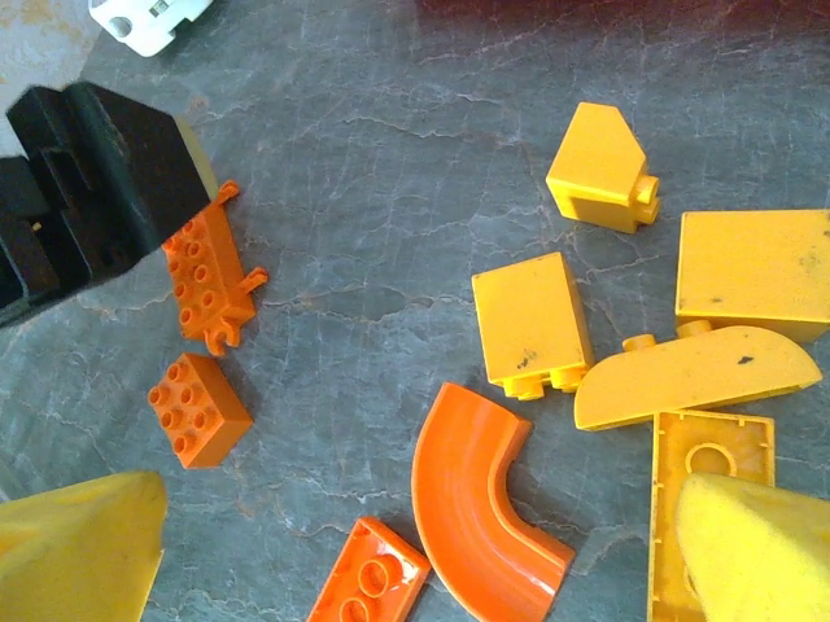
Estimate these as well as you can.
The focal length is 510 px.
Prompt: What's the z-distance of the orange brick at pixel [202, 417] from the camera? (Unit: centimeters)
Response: 23.7cm

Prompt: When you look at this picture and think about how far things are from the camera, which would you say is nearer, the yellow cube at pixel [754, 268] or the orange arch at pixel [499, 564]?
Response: the yellow cube

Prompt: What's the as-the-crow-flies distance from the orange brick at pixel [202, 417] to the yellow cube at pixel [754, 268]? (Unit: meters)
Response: 0.227m

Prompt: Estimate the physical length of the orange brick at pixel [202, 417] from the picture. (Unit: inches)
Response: 2.0in

